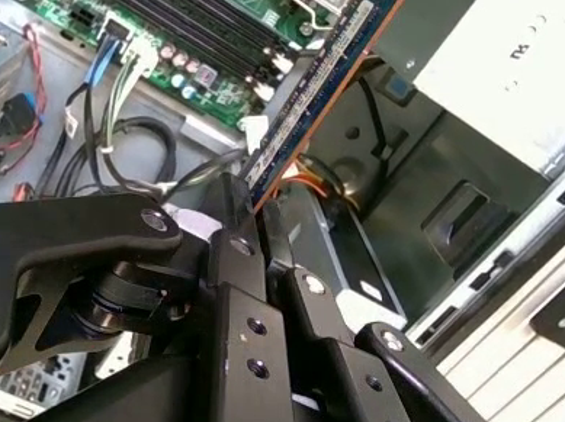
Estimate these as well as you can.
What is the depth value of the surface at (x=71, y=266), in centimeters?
8.8 centimeters.
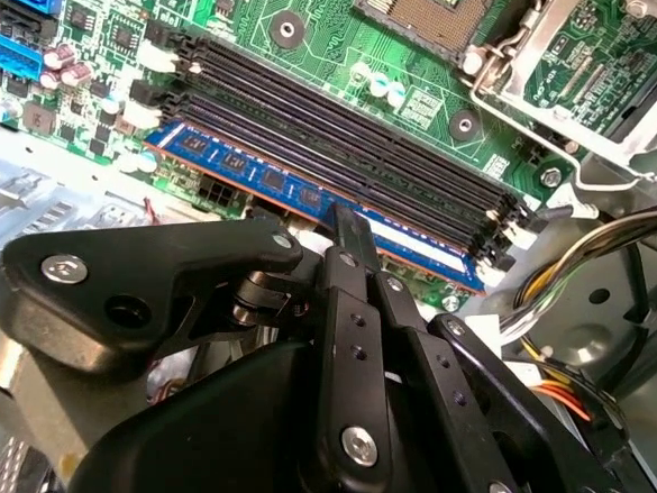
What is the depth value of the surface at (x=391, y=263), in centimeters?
19.9 centimeters.
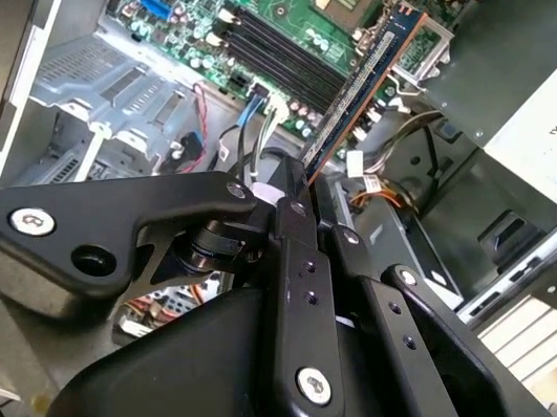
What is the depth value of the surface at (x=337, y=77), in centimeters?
35.6 centimeters.
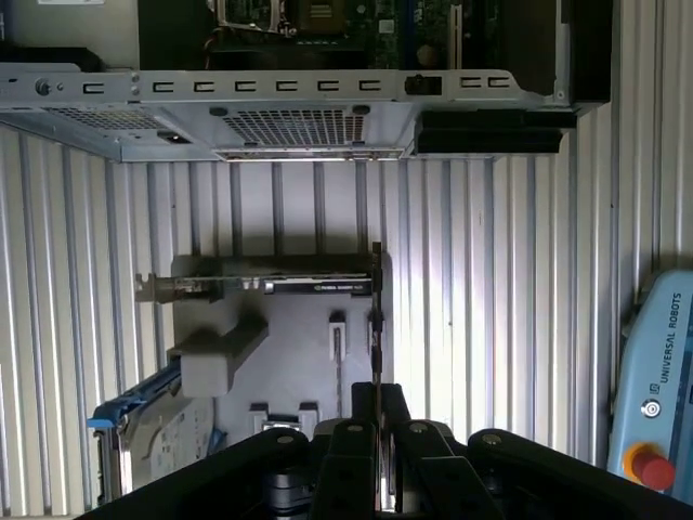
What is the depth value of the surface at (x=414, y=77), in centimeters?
22.6 centimeters.
